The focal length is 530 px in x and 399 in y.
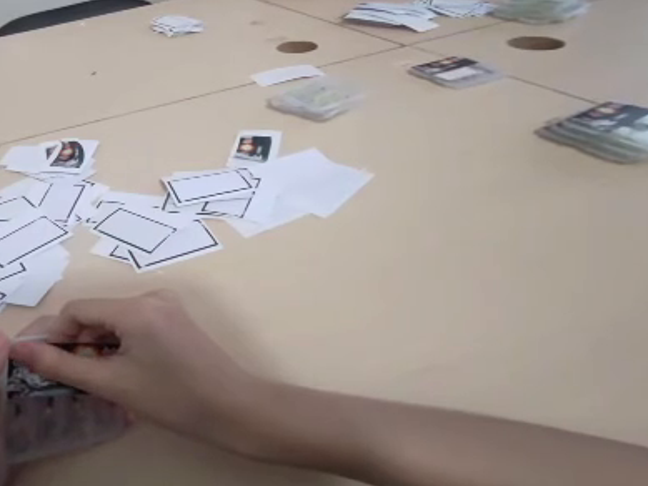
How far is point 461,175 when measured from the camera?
49.7 centimetres

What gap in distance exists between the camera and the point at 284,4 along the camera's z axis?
34.06 inches

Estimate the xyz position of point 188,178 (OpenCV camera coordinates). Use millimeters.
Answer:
(-110, -68, 459)

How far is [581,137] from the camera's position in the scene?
1.730 feet

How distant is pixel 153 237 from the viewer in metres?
0.402

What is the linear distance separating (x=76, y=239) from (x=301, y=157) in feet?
0.736

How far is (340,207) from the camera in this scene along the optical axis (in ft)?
1.489

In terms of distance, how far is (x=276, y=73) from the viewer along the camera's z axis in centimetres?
64.4

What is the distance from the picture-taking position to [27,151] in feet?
1.581

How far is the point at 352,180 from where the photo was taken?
48.1cm

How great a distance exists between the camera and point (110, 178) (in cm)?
45.5

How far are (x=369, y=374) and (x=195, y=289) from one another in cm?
11.4

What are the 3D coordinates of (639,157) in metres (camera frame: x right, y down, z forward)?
(0.228, -0.096, 0.521)

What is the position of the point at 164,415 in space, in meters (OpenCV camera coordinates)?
(-0.068, 0.097, 0.249)
